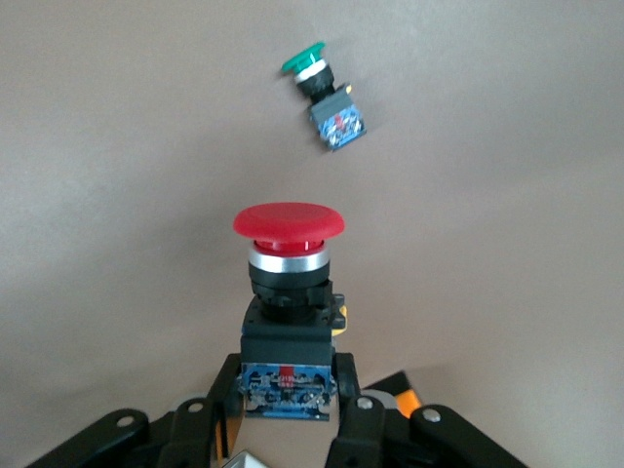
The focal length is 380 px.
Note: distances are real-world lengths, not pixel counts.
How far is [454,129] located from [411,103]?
45 millimetres

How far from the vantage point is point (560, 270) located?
378 mm

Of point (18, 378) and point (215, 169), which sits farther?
point (18, 378)

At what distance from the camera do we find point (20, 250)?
35.5cm

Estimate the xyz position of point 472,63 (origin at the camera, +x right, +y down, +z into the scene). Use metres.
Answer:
(0.131, -0.143, 0.311)

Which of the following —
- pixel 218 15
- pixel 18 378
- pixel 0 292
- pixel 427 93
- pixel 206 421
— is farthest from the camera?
pixel 18 378

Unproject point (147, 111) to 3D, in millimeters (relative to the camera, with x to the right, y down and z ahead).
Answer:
(-141, -105, 317)

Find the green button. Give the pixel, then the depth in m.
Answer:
(328, 93), 0.298 m

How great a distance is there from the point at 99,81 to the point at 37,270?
193 millimetres

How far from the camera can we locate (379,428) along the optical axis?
0.104 metres

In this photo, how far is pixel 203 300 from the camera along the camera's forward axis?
1.241 feet

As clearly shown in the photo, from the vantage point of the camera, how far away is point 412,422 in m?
0.108

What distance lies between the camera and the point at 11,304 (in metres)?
0.373

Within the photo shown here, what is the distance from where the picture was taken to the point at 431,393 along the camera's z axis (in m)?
0.426

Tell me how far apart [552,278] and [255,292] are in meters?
0.358

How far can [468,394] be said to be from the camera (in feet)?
1.405

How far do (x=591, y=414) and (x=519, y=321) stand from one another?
0.172m

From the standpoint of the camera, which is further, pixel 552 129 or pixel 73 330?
pixel 73 330

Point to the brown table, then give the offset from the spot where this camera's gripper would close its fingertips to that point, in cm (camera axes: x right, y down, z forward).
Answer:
(506, 245), offset (19.9, -5.0, 20.3)
